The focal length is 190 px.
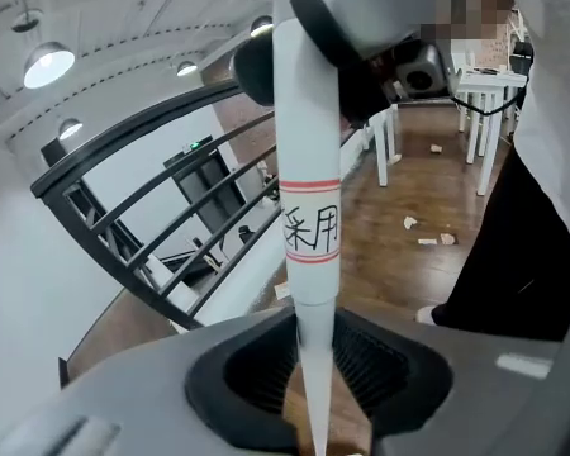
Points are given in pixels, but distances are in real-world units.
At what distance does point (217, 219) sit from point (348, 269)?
7.009m

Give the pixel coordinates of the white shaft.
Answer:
(309, 209)

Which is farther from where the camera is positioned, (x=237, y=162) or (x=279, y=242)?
(x=237, y=162)

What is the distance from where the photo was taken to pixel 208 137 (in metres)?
6.185

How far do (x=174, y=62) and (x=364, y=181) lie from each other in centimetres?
673.5

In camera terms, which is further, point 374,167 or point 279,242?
point 374,167

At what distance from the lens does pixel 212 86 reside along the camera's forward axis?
2.201 feet

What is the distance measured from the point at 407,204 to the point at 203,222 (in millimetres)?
6826

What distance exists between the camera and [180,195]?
577.6 centimetres

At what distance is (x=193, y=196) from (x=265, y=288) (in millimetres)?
6325

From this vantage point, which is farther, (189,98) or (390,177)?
(390,177)

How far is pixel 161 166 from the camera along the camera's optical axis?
517.2cm

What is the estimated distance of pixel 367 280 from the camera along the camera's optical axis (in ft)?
2.870

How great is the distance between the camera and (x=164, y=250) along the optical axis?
16.181ft

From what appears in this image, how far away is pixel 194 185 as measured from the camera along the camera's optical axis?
6341mm

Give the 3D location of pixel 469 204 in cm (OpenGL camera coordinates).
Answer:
(121.0, 13.5, -92.2)

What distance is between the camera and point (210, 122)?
6.097 metres

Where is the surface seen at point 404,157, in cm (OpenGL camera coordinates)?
(116.2, 68.4, -157.3)
